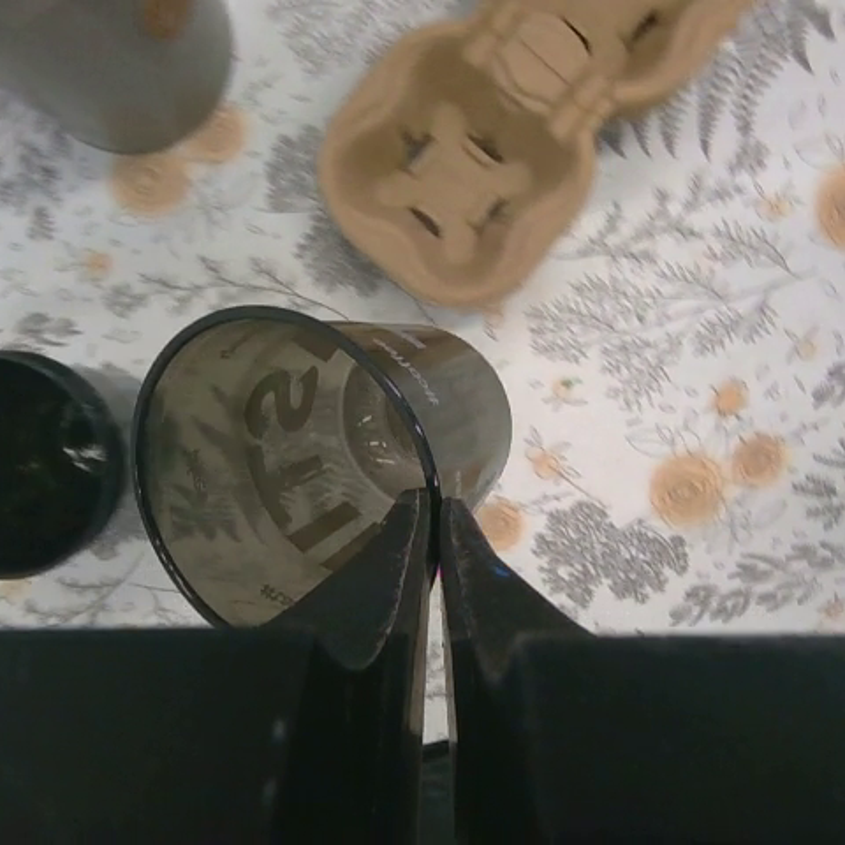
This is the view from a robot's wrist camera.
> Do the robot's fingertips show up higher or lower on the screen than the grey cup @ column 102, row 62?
Lower
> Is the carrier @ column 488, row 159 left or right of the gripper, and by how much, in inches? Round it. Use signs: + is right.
1
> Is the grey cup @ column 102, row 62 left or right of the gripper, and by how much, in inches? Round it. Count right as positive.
-5
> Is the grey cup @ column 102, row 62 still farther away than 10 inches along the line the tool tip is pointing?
No
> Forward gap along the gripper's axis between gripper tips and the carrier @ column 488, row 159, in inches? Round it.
9
